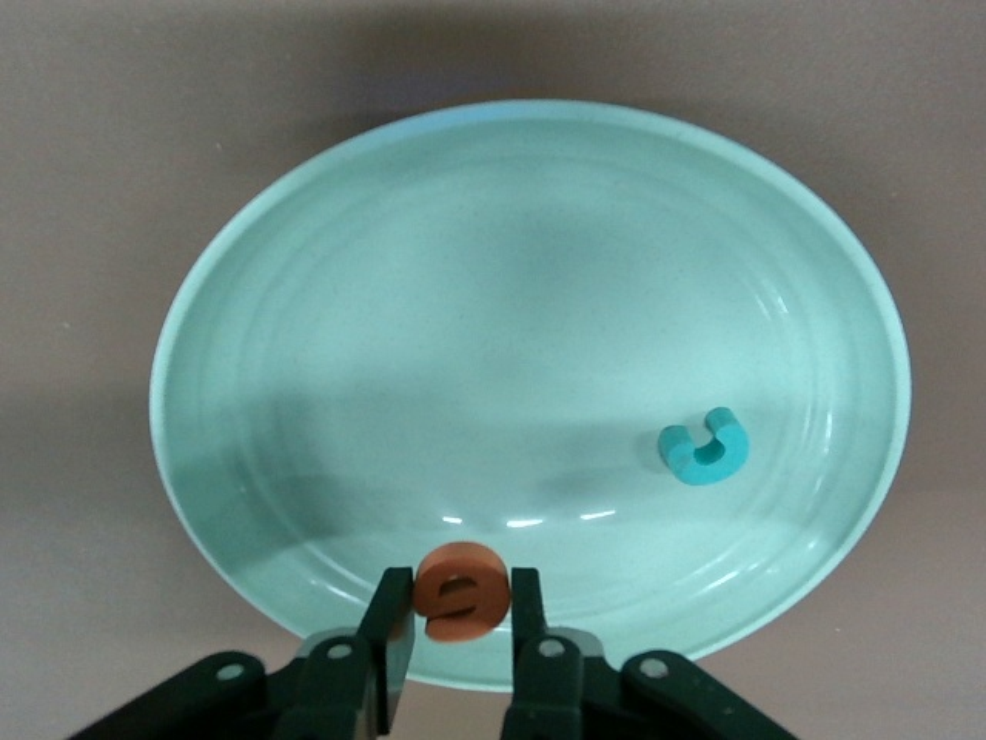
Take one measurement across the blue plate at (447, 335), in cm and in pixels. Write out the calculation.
Actual span ≈ 18.2 cm
Edge pixels: (161, 342), (908, 412)
Span in pixels = √((908 − 161)² + (412 − 342)²) = 750 px
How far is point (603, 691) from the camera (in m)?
0.111
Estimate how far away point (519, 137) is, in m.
0.127
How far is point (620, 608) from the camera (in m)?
0.213
